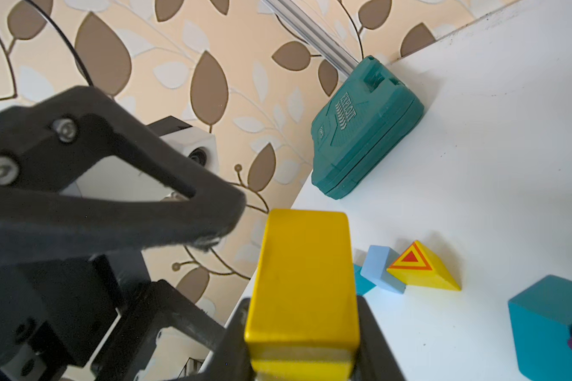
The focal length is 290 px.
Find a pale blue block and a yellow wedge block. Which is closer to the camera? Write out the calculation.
Pale blue block: at (384, 269), depth ~ 26.0 cm
Yellow wedge block: at (304, 269), depth ~ 8.6 cm
Comparison: 8.6 < 26.0
Answer: yellow wedge block
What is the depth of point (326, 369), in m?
0.078
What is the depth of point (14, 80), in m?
0.533
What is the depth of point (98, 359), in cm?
16.1
